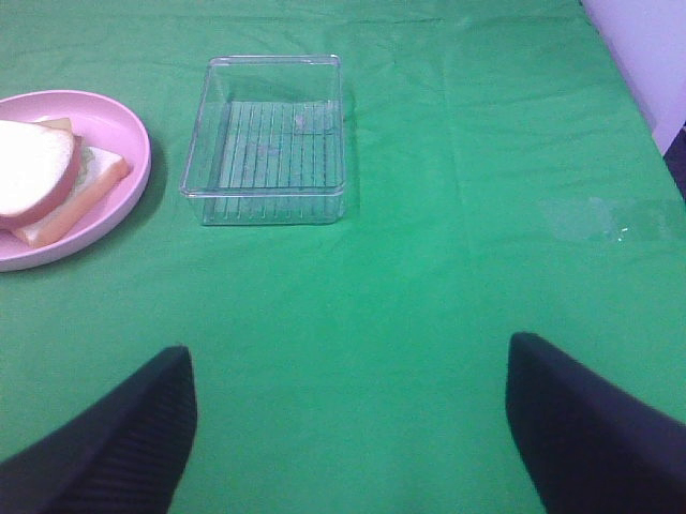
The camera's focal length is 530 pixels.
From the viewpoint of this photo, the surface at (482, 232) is 46 cm away.
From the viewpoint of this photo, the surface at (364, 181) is 49 cm away.
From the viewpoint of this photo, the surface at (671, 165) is 52 cm away.
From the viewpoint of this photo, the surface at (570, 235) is 46 cm away.
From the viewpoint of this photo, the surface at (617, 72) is 61 cm away.
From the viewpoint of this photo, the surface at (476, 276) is 43 cm away.
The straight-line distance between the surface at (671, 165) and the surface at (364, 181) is 30 cm.
